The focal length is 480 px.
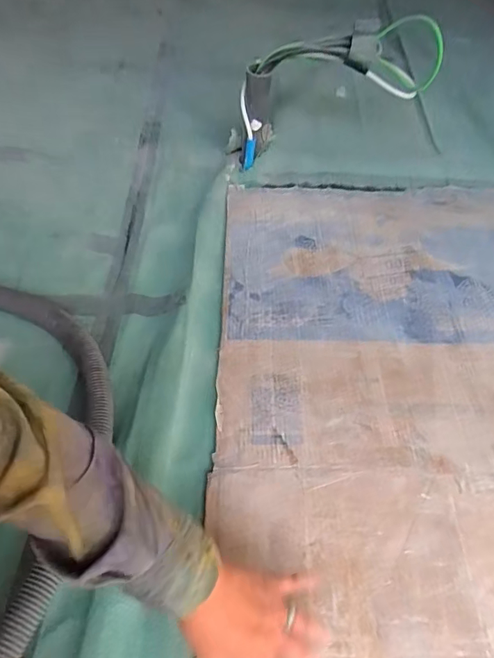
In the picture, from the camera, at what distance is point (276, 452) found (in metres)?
0.652

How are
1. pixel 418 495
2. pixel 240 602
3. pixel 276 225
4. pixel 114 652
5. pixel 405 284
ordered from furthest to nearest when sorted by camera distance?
1. pixel 276 225
2. pixel 405 284
3. pixel 418 495
4. pixel 114 652
5. pixel 240 602

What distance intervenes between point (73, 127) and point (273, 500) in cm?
100.4

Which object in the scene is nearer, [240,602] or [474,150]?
[240,602]

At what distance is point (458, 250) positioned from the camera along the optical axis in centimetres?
91.0

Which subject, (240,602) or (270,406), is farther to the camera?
(270,406)

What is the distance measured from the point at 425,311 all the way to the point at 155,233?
0.512m

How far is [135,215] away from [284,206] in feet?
0.978

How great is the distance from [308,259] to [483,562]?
54.7 cm

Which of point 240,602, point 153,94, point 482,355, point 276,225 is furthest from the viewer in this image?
point 153,94

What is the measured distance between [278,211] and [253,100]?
212 mm

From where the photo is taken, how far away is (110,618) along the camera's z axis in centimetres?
52.0

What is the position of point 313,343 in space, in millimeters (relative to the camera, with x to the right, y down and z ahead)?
(109, 24, 774)

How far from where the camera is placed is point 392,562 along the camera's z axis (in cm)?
57.0

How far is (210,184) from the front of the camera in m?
0.995

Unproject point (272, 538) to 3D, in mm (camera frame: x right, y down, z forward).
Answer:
(31, 258, 581)

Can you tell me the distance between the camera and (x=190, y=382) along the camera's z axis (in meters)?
0.705

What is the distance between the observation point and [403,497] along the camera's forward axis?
617 millimetres

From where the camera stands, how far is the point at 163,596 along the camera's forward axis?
1.270 ft

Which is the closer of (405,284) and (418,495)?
(418,495)

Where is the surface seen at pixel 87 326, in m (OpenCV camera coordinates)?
(-0.257, -0.004, 0.780)

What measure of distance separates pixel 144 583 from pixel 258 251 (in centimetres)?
62.9

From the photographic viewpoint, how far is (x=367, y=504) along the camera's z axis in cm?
60.9
